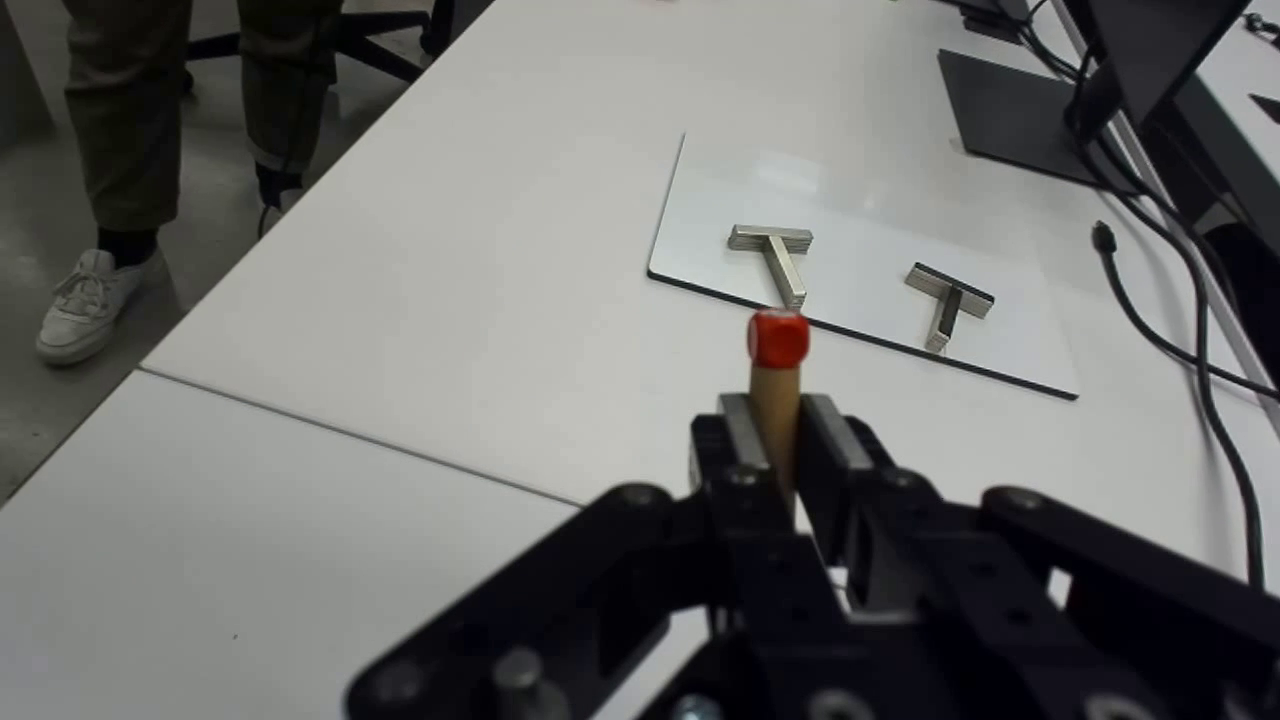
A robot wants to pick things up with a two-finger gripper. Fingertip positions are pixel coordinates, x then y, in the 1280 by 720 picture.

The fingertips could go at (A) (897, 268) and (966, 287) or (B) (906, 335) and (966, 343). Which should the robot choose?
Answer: B

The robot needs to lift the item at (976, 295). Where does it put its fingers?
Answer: [[916, 311], [1002, 328]]

